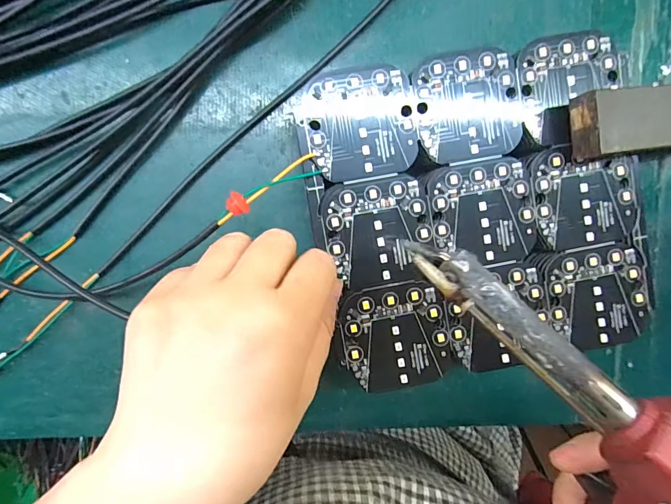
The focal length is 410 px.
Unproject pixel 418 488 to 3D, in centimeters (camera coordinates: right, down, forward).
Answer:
(3.9, 11.2, 19.7)

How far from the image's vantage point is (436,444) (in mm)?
339

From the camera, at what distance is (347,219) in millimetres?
204

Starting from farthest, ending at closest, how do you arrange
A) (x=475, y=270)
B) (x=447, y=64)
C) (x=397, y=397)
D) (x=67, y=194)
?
(x=397, y=397) → (x=67, y=194) → (x=447, y=64) → (x=475, y=270)

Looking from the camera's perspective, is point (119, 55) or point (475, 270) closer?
point (475, 270)

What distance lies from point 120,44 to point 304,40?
0.100 metres

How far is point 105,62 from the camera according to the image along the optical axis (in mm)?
216

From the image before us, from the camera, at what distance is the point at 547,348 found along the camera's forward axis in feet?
0.501

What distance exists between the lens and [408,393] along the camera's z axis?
251 millimetres

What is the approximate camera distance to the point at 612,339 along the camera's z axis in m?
0.220

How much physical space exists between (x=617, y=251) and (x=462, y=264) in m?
0.111

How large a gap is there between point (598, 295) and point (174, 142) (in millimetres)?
242

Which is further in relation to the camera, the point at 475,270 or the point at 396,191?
the point at 396,191

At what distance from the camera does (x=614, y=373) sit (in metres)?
0.261

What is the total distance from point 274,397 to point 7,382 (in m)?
0.180

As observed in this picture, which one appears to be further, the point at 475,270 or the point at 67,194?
the point at 67,194

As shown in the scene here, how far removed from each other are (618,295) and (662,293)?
2.68 inches

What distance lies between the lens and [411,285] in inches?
8.24

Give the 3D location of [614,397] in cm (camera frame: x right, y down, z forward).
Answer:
(9.8, 5.1, 14.7)

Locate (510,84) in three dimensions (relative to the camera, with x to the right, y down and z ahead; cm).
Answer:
(8.7, -8.4, 20.4)

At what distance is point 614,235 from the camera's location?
21.6 cm

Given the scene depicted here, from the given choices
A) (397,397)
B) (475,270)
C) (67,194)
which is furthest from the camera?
(397,397)

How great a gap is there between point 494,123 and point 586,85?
0.051 metres
